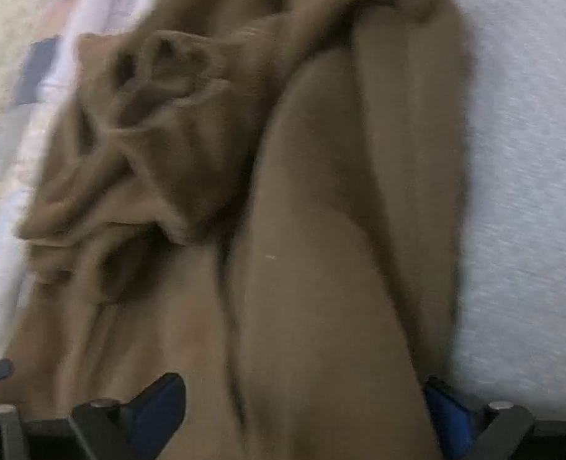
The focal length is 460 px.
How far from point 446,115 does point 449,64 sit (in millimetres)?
22

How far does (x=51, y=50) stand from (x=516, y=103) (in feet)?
3.786

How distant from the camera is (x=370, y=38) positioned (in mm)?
157

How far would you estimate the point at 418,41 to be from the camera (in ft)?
0.520

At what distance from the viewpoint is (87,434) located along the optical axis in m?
0.078

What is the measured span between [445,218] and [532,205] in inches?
1.21

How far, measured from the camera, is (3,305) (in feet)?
2.258

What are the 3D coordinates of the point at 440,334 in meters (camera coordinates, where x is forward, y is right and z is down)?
(0.142, 0.051, 0.033)

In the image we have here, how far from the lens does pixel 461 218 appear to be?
0.154 meters

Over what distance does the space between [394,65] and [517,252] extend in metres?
0.077

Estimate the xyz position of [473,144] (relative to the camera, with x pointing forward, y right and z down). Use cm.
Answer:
(15.8, 6.9, -3.3)

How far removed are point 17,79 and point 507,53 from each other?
1.203m

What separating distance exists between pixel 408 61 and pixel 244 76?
7.6 centimetres

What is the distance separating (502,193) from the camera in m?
0.144

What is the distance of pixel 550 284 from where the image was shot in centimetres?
12.2

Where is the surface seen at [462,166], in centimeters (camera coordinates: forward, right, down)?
(15.7, 6.3, -2.4)

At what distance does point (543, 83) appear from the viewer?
14.4 cm

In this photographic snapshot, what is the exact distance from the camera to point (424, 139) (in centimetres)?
15.6
